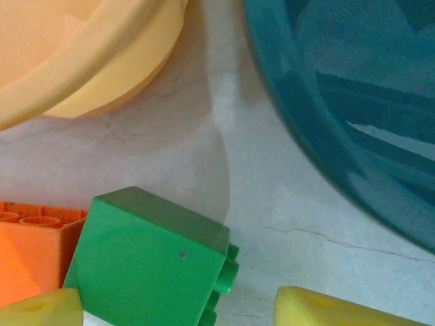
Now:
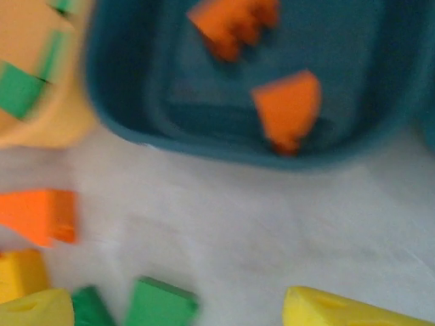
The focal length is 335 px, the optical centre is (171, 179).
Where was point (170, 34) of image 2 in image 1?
out of view
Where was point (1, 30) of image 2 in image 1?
out of view
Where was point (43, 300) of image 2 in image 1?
on the gripper
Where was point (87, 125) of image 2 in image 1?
[143, 81]
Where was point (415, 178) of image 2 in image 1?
out of view
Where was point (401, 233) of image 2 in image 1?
out of view
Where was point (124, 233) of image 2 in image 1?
hidden
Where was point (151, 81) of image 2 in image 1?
[307, 4]
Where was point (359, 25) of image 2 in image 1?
out of view
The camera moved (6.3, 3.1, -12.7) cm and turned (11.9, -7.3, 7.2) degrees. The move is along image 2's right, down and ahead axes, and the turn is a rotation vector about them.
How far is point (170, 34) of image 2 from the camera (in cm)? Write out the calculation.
Same point in image 1: out of view, so can't triangulate
Depth by eye ≈ 23.5 cm
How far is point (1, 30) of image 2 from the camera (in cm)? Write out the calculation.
Same point in image 1: out of view, so can't triangulate
Depth by eye ≈ 28.3 cm
